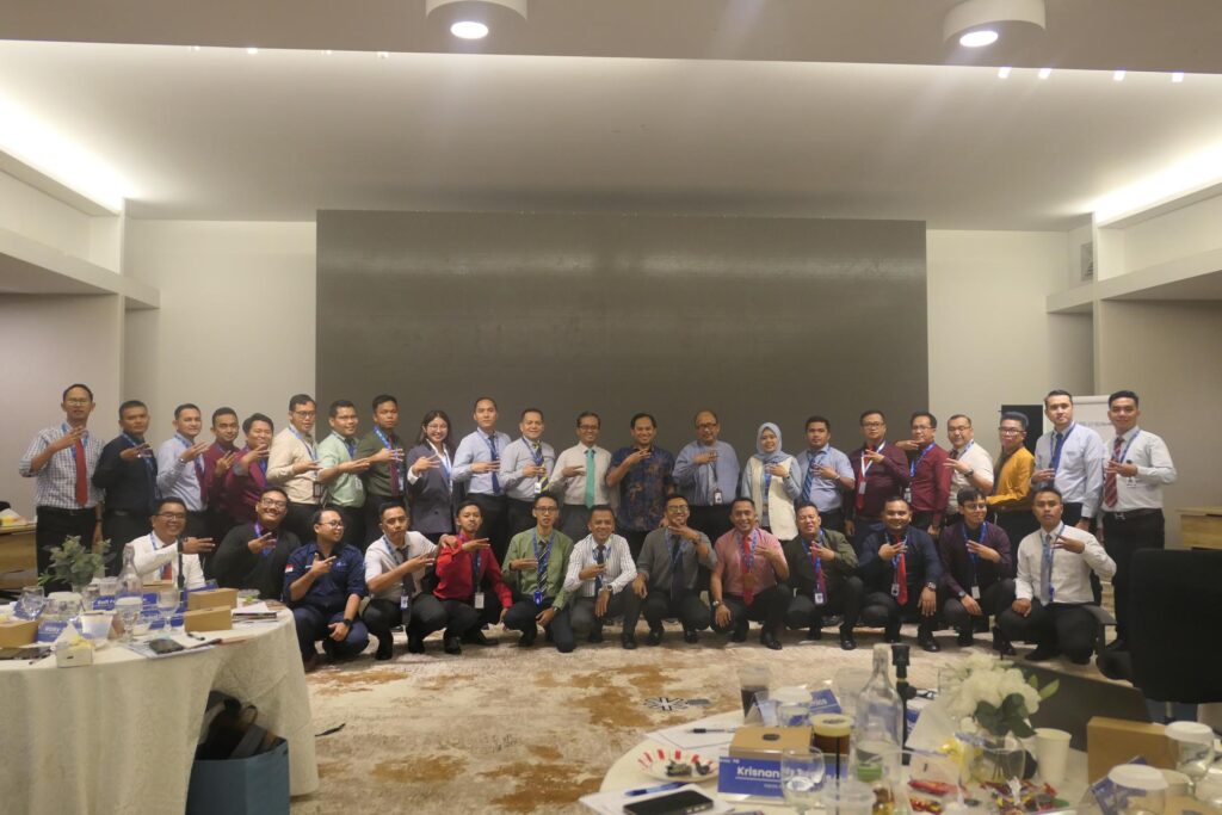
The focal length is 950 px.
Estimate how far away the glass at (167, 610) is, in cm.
360.0
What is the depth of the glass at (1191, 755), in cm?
185.5
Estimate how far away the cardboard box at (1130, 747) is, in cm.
196.5
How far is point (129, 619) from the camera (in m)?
3.36
